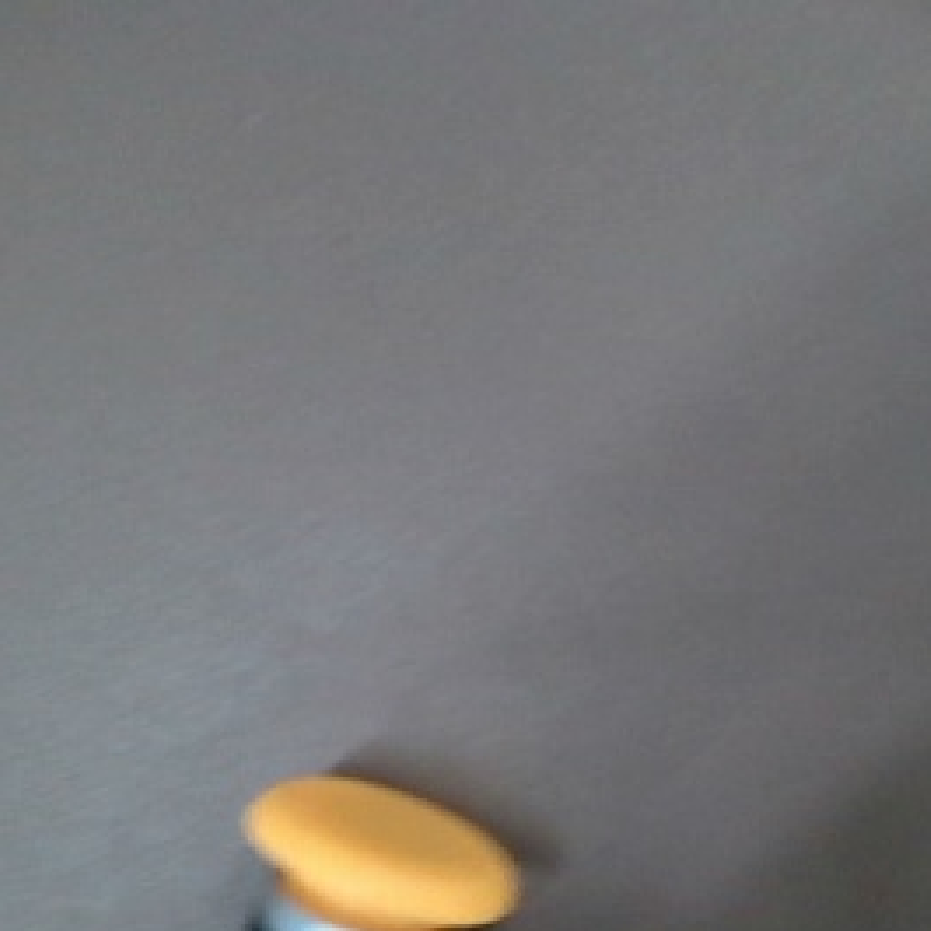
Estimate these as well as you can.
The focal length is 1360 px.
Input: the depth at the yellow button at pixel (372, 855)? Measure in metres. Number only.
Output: 0.186
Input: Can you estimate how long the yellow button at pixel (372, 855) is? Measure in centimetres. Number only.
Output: 3.9
